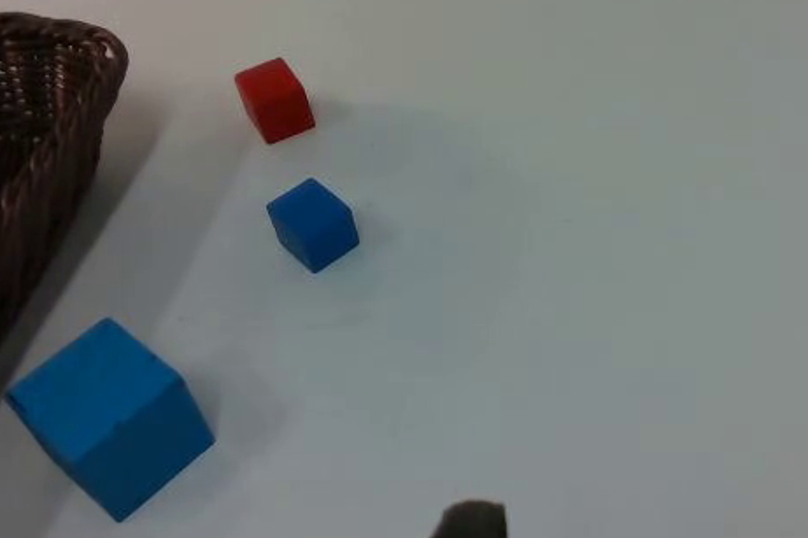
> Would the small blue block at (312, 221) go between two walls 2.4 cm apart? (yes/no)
No.
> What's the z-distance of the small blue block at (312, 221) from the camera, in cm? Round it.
Around 50 cm.
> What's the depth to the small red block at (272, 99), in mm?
Around 560 mm.
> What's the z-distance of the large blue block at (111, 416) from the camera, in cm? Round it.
Around 41 cm.
